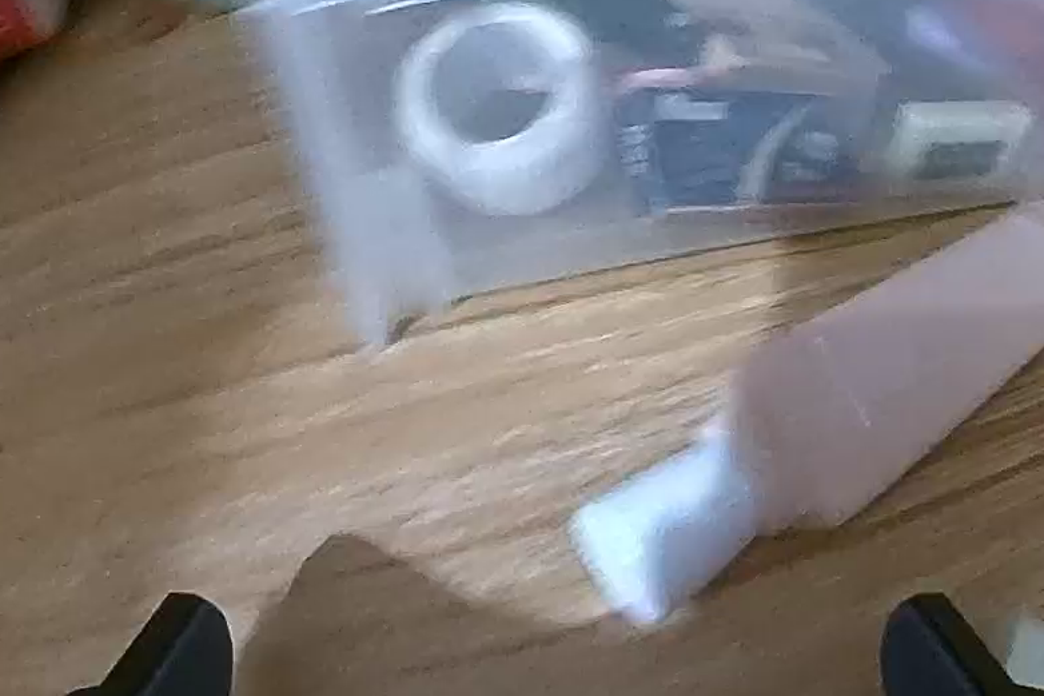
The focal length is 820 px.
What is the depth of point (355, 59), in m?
0.102
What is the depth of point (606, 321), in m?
0.160
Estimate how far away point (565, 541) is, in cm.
13.5
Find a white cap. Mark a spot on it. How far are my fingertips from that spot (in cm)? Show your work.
Where the fingertips would meet: at (556, 587), depth ~ 13.1 cm
White cap: at (670, 528), depth ~ 11.6 cm
Forward = object depth - fingertip depth = 11.6 - 13.1 = -1.5 cm
Right of the fingertips ~ 1.6 cm
Down from the fingertips ~ -1.3 cm
Total distance = sqrt(forward**2 + right**2 + down**2) = sqrt((-1.5)**2 + 1.6**2 + (-1.3)**2) = 2.5 cm
